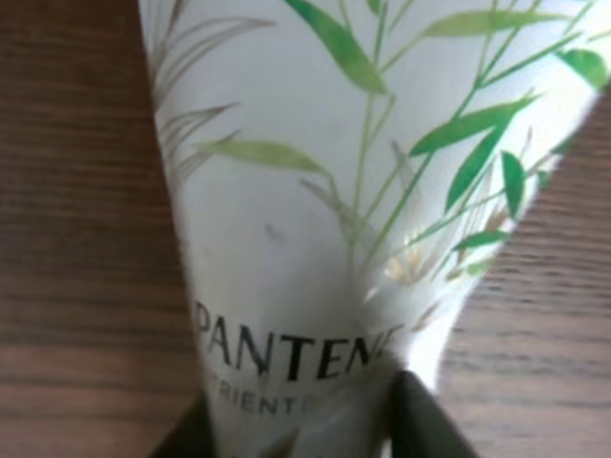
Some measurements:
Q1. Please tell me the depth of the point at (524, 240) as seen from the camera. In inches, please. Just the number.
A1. 4.0

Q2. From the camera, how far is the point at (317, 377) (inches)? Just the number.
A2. 3.1

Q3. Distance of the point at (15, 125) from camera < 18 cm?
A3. Yes

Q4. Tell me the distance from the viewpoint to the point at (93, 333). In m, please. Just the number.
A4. 0.099

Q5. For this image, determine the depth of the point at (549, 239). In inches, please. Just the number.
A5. 4.0

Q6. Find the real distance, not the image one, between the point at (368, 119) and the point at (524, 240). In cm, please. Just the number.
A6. 4.9

